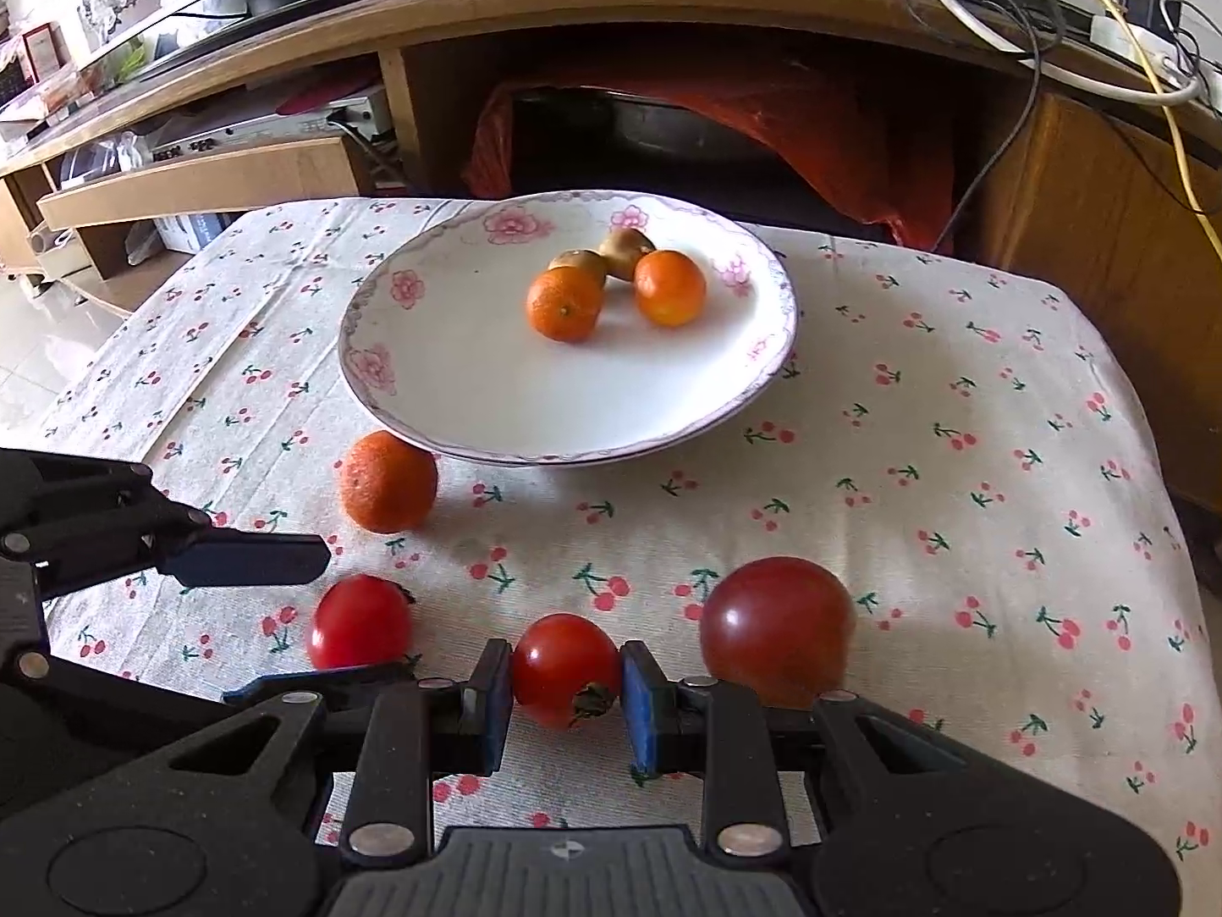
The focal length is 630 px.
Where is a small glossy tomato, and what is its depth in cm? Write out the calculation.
Location: (565, 666)
Opposite edges: (566, 614), (566, 730)
Span in the image = 730 - 614 = 116 px
Physical span ≈ 2.6 cm
Depth = focal length × physical span / span in the image = 630 × 2.6 / 116 = 14.1 cm
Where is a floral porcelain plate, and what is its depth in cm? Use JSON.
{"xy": [432, 380], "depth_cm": 25.0}
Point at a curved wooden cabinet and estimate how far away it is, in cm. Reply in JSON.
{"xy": [652, 18], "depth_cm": 26.5}
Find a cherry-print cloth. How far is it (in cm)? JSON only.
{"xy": [948, 449], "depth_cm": 21.2}
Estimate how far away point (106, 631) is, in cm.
19.5
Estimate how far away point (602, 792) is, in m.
0.157
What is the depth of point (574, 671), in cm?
13.1
